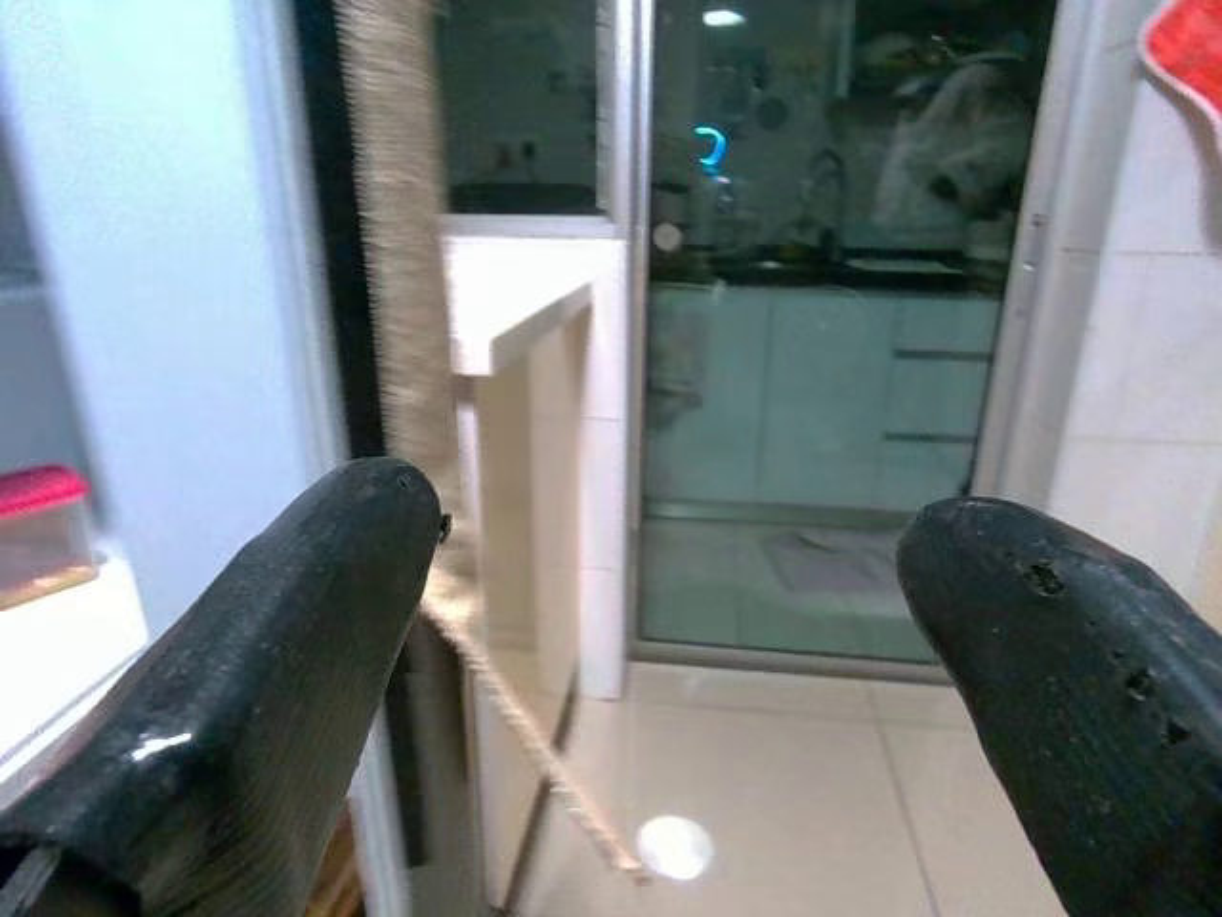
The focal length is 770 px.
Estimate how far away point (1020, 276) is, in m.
1.09
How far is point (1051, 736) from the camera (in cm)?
7.2
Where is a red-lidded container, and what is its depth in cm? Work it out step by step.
Position in the image: (41, 528)
Edge pixels: (47, 465), (47, 593)
Span in the image = 593 - 465 = 128 px
Physical span ≈ 7.9 cm
Distance from the camera = focal length · physical span / span in the image = 770 · 7.9 / 128 = 47.5 cm
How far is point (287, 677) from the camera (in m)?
0.06
